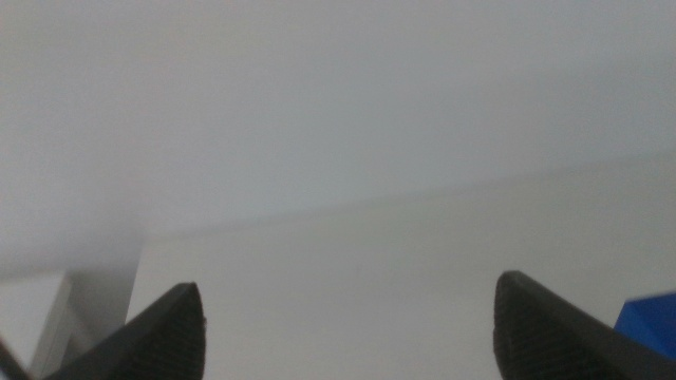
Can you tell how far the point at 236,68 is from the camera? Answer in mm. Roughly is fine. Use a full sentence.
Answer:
The point at 236,68 lies at roughly 548mm from the camera.
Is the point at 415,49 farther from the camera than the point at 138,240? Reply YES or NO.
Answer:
NO
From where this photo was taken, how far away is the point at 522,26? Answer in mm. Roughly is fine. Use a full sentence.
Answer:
The camera sees the point at 522,26 at a depth of 575mm.
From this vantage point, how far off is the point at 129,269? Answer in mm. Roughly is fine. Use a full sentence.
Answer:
The point at 129,269 appears at a camera distance of 705mm.
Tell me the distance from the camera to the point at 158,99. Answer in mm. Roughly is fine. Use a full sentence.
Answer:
The distance from the camera to the point at 158,99 is 556mm.
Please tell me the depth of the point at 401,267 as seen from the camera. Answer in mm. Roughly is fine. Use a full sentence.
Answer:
Seen from the camera, the point at 401,267 lies at a depth of 604mm.
